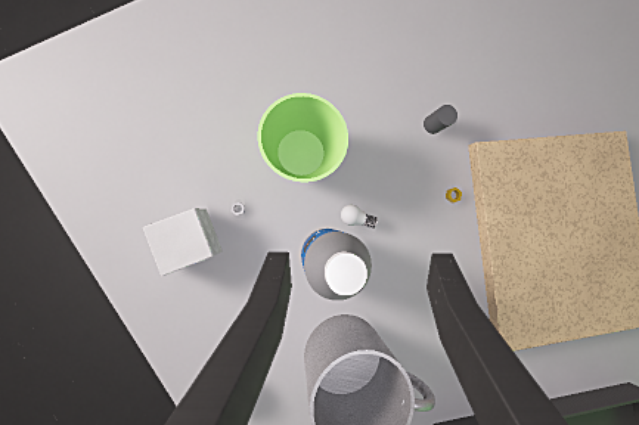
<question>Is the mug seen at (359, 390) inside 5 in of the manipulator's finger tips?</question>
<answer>No</answer>
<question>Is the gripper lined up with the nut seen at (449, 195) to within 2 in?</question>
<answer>No</answer>
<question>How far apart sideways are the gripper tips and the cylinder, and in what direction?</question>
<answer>Right: 3.7 in</answer>
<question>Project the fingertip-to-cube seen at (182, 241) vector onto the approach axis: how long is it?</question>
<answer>5.6 in</answer>
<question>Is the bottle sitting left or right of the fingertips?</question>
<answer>Left</answer>
